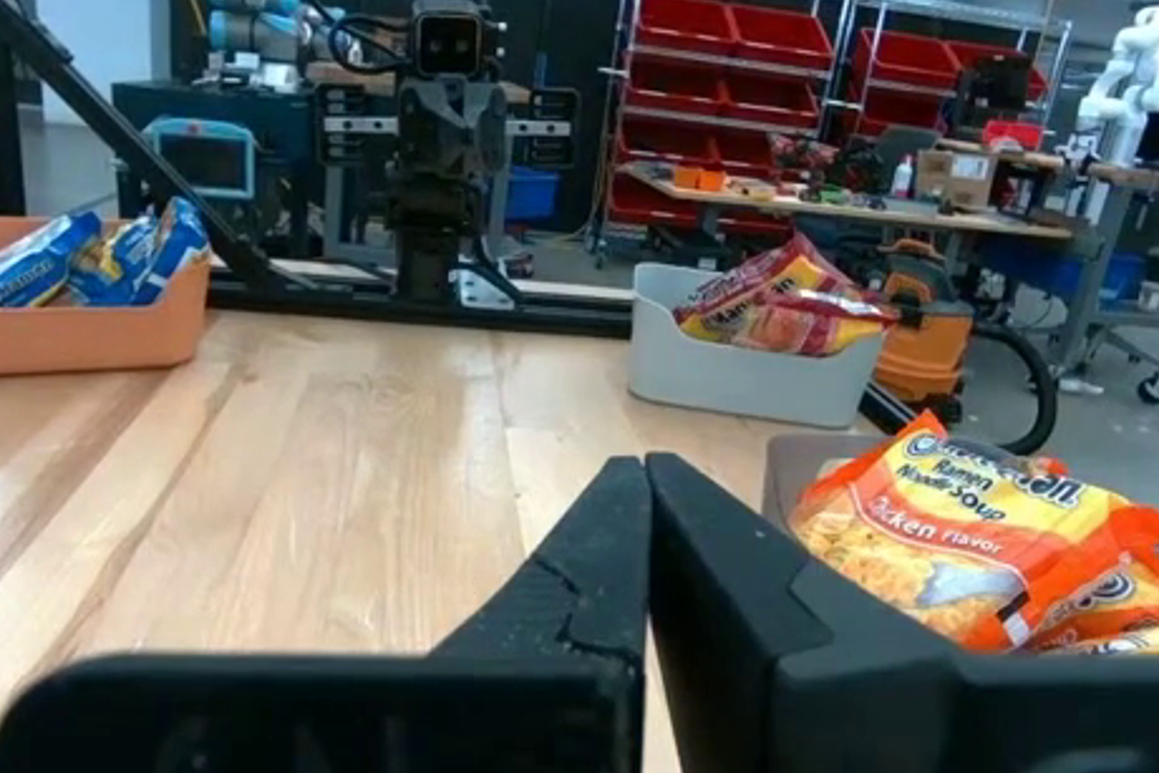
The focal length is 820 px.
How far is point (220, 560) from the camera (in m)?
0.386
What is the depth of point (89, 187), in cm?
430.1
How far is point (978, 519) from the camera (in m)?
0.325
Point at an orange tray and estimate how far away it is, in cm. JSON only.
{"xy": [3, 341], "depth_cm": 51.5}
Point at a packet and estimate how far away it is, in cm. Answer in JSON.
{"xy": [983, 542], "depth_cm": 31.4}
